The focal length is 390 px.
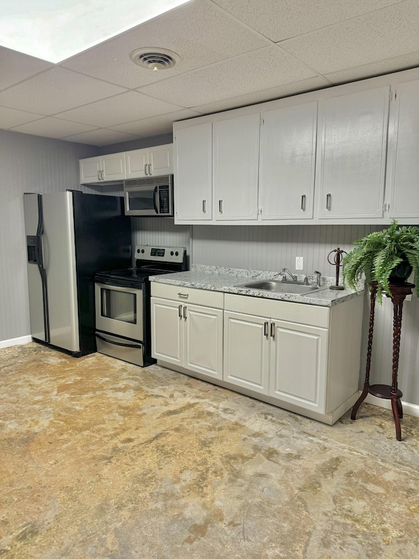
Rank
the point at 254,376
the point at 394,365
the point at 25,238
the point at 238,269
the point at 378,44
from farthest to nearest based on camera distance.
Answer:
the point at 25,238, the point at 238,269, the point at 254,376, the point at 394,365, the point at 378,44

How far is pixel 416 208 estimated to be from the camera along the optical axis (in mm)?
2469

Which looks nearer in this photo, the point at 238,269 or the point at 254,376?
the point at 254,376

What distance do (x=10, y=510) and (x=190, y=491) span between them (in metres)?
0.88

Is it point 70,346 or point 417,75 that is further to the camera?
point 70,346

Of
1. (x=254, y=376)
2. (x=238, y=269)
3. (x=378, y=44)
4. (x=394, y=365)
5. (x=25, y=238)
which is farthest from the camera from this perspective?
(x=25, y=238)

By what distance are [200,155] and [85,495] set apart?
2733 mm

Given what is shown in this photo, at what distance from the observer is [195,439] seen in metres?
2.52

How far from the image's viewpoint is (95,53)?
7.27 ft

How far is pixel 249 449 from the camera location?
241 centimetres

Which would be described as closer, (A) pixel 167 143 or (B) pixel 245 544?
(B) pixel 245 544

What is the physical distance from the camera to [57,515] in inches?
74.2

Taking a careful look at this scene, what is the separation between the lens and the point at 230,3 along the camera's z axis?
5.74 feet

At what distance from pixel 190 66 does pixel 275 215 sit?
1.24 metres

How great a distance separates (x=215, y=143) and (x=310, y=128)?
888mm

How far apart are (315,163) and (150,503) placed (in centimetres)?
241

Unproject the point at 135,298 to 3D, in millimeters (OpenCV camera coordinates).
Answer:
(-712, 182, 3754)

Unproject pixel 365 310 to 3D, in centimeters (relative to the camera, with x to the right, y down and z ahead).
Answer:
(120, 24, 301)

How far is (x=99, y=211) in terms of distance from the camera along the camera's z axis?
13.7ft

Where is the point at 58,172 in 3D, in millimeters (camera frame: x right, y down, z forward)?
(-1774, -1255, 4605)

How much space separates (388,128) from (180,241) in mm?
2325

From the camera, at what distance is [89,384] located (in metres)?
3.40

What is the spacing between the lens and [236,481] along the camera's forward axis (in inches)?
83.3
